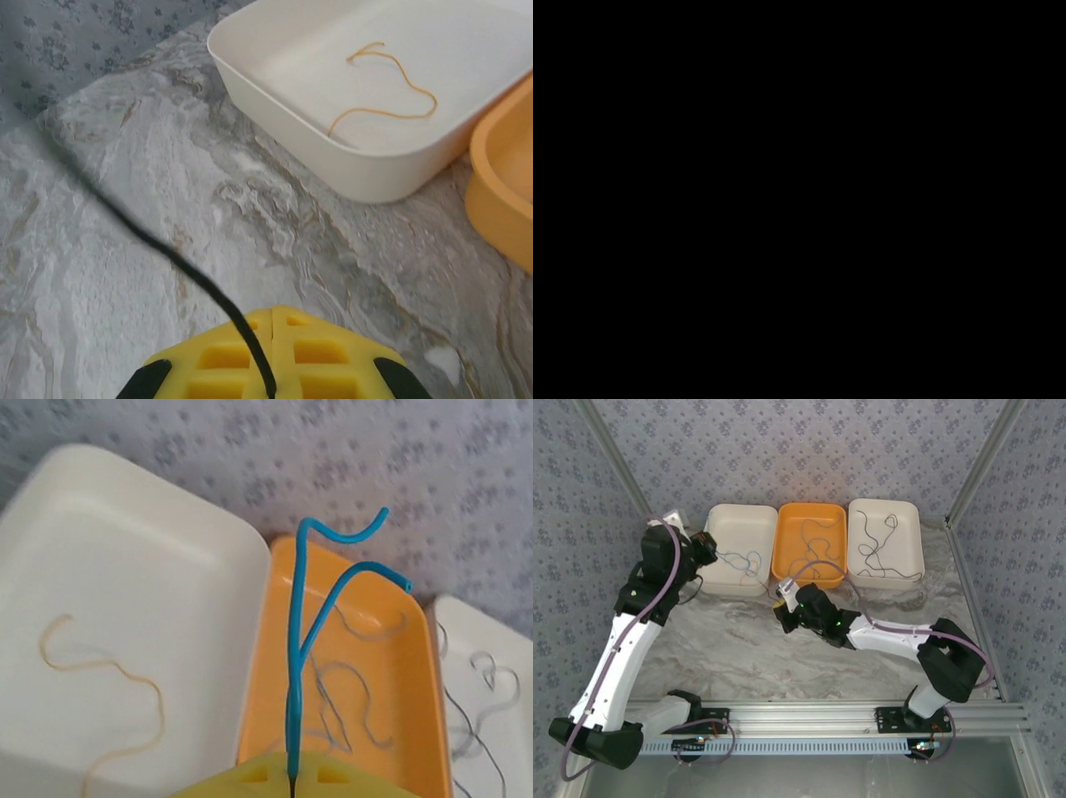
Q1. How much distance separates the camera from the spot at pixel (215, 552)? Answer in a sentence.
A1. Its depth is about 59.7 centimeters.

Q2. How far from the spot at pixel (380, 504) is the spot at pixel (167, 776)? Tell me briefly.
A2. About 39.3 centimeters, straight-line.

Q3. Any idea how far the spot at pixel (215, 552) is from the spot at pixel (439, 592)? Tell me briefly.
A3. approx 34.4 centimeters

